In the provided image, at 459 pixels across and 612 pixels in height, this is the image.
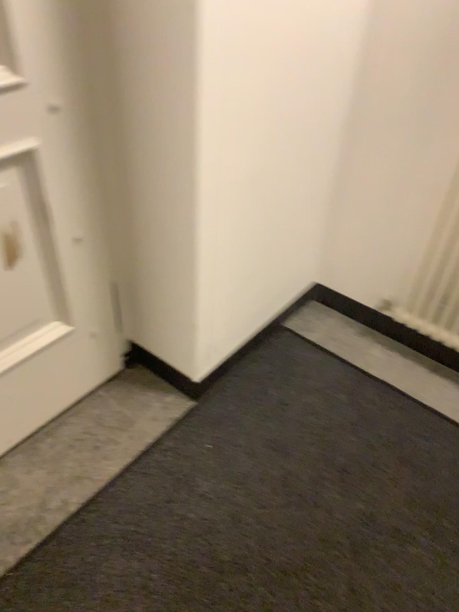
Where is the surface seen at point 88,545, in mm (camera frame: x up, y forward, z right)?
(-652, 1336, -372)

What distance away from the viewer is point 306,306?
214 centimetres

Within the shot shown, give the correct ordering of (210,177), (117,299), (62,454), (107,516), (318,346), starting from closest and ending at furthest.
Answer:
(210,177)
(107,516)
(62,454)
(117,299)
(318,346)

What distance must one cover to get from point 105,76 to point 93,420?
1.05 metres

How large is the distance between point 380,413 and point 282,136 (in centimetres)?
97

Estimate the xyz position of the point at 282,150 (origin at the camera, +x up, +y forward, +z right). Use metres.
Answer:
(0.44, 1.50, 0.16)

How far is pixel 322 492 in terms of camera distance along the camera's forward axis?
148cm

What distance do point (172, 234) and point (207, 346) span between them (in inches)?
17.8

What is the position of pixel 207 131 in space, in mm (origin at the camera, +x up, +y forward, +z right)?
(398, 1194, -49)

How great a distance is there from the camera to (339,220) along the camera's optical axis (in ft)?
6.31

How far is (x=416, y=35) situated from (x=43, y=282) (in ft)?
4.15

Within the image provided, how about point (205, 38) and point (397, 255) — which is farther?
point (397, 255)

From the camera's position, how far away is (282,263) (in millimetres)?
1841

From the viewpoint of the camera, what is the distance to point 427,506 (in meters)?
1.47

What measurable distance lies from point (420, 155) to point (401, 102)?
0.17m

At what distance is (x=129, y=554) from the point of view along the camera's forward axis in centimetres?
132

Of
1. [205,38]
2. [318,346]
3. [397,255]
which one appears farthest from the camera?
[318,346]

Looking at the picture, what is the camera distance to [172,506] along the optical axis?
1428mm

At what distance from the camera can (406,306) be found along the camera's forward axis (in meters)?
1.87

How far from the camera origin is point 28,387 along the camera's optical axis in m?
1.50

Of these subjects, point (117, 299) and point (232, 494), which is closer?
point (232, 494)

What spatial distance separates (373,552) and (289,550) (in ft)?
0.74
